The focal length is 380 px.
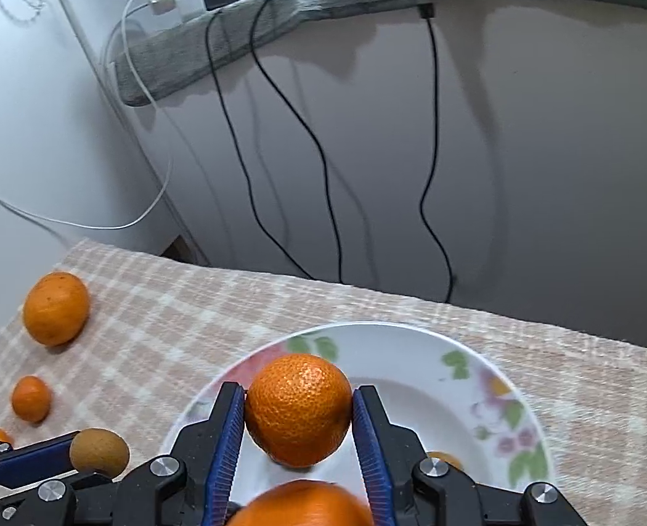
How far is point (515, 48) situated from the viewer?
23.9cm

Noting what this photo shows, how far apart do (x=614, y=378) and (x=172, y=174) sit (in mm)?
588

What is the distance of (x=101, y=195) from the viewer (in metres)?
0.49

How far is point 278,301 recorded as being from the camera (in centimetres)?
26.5

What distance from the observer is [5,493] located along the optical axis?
6.89 inches

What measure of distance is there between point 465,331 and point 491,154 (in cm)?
19.2

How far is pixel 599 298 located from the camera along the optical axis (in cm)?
34.8

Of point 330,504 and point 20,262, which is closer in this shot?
point 330,504

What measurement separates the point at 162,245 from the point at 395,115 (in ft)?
1.47

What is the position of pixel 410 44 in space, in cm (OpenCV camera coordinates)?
(7.7, -18.7, 28.0)

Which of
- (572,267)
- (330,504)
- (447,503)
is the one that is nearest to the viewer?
(447,503)

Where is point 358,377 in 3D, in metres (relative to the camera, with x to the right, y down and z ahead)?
(0.018, 0.056, 0.182)

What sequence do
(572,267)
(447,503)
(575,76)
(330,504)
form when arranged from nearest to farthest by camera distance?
(447,503) → (330,504) → (575,76) → (572,267)

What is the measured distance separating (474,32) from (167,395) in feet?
1.17

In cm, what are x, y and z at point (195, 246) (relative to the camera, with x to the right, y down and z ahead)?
(-23.1, -3.2, 65.8)

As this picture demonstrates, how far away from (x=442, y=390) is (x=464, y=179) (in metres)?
0.25

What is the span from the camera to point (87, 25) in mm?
391

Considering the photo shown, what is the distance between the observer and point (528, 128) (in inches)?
11.14

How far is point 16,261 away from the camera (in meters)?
0.37

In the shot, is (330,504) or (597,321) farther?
(597,321)

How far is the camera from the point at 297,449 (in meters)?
0.10

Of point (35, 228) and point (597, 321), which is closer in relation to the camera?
point (597, 321)

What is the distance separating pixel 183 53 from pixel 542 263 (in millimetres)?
460
